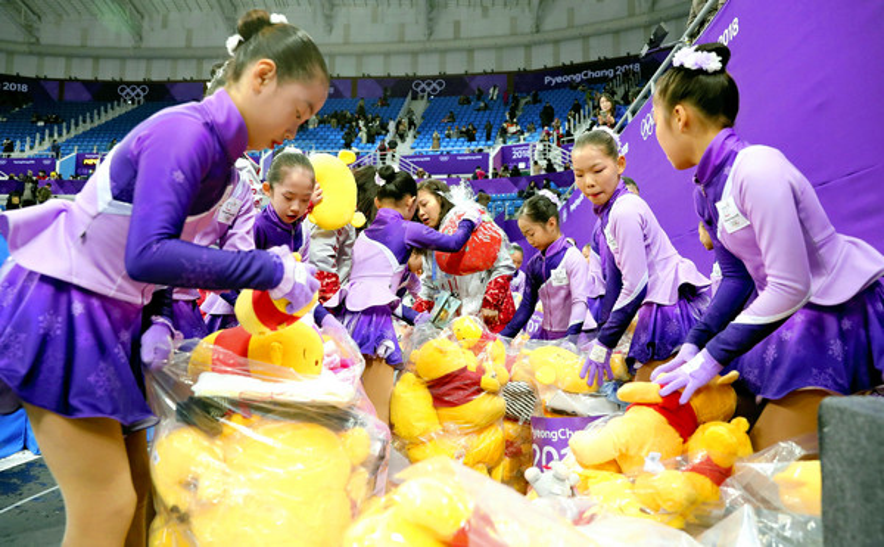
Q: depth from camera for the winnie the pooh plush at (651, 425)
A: Approximately 172 cm.
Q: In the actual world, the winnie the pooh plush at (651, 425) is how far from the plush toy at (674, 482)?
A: It's about 17 cm.
